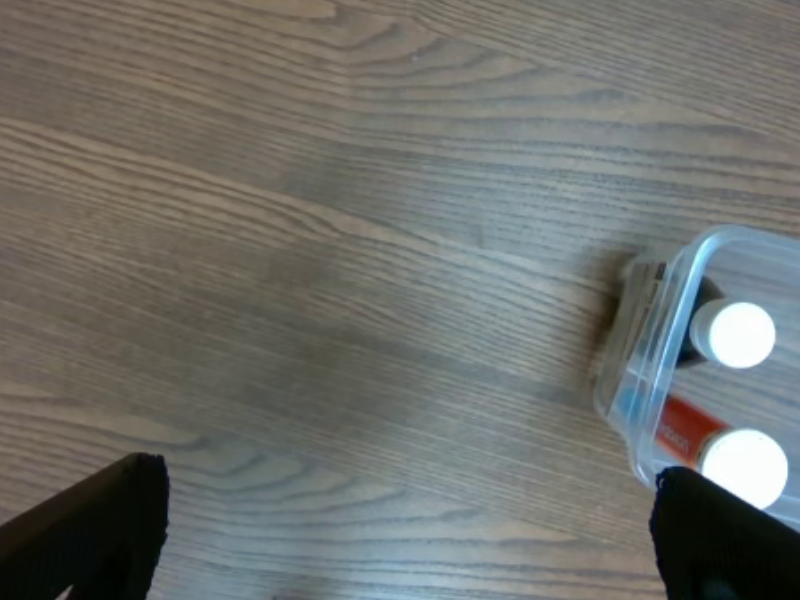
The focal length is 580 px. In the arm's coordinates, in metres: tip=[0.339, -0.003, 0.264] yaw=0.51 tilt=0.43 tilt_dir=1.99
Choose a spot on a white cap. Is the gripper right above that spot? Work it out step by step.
White cap: at (745, 458)
Where the gripper would land: (391, 323)
Offset right in the picture: about 0.142 m
Offset up in the picture: about -0.041 m
Picture right, in the arm's axes = (cos(yaw), sin(yaw)) = (cos(0.51), sin(0.51)) = (0.873, 0.488)
Picture up, in the arm's axes = (-sin(yaw), cos(yaw)) = (-0.488, 0.873)
Move = offset right * picture right + offset up * picture up = 0.142 * (0.873, 0.488) + (-0.041) * (-0.488, 0.873) = (0.144, 0.034) m
New position = tip + move = (0.339, -0.003) + (0.144, 0.034) = (0.483, 0.031) m
Length of the move = sqrt(0.144^2 + 0.034^2) = 0.148 m
Lined up (within 0.02 m)? 0.148 >= 0.02, so no
